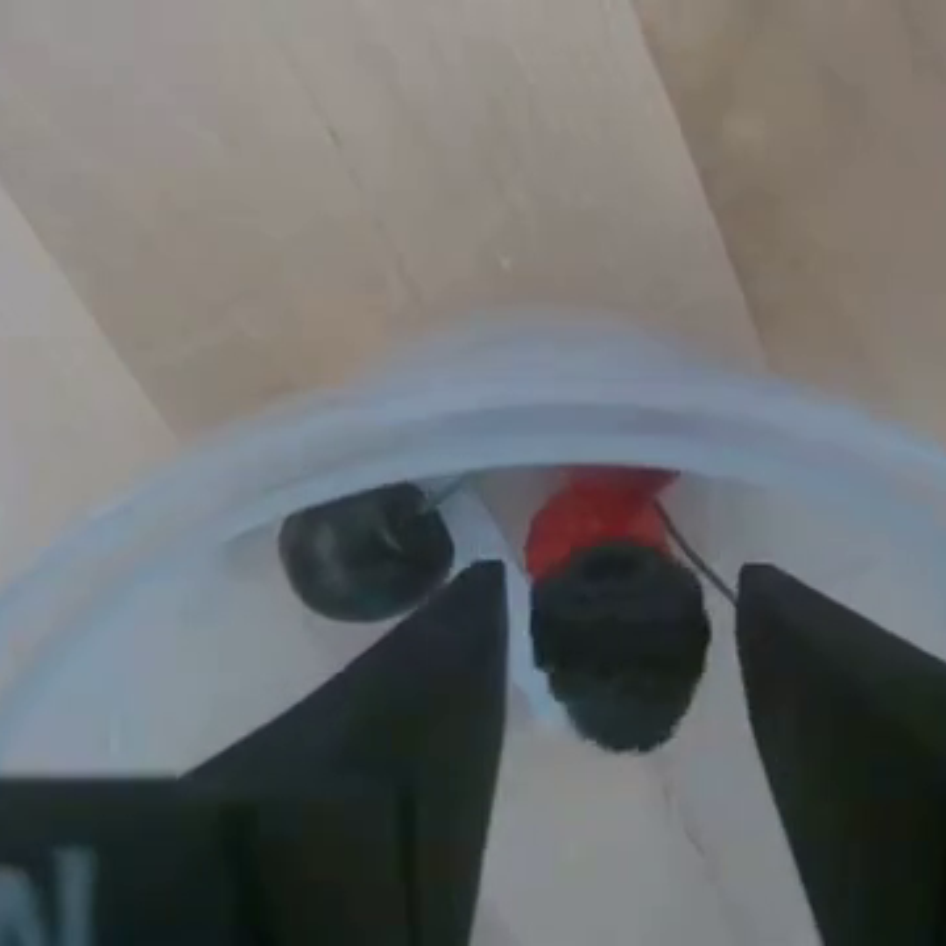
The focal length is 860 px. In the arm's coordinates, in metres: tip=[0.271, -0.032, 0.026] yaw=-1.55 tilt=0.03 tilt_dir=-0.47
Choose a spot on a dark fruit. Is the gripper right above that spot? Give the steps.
Dark fruit: pixel (616, 645)
Going straight down, the gripper lands at: (635, 615)
Error right in the picture ~ -0.002 m
Error up in the picture ~ -0.002 m
Picture right, in the arm's axes = (cos(yaw), sin(yaw)) = (cos(-1.55), sin(-1.55)) = (0.021, -1.000)
Picture up, in the arm's axes = (-sin(yaw), cos(yaw)) = (1.000, 0.021)
Move = error right * picture right + error up * picture up = -0.002 * (0.021, -1.000) + (-0.002) * (1.000, 0.021) = (-0.002, 0.002) m
Goal = tip + move = (0.271, -0.032) + (-0.002, 0.002) = (0.269, -0.030) m
Length of the move = sqrt((-0.002)**2 + 0.002**2) = 0.003 m
Lined up (within 0.02 m)? 0.003 < 0.02, so yes
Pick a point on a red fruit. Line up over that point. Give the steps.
Red fruit: pixel (603, 516)
Going straight down, the gripper lands at: (635, 615)
Error right in the picture ~ -0.003 m
Error up in the picture ~ 0.005 m
Picture right, in the arm's axes = (cos(yaw), sin(yaw)) = (cos(-1.55), sin(-1.55)) = (0.021, -1.000)
Picture up, in the arm's axes = (-sin(yaw), cos(yaw)) = (1.000, 0.021)
Move = error right * picture right + error up * picture up = -0.003 * (0.021, -1.000) + 0.005 * (1.000, 0.021) = (0.005, 0.003) m
Goal = tip + move = (0.271, -0.032) + (0.005, 0.003) = (0.276, -0.029) m
Length of the move = sqrt(0.005**2 + 0.003**2) = 0.006 m
Already lined up (within 0.02 m)? 0.006 < 0.02, so yes
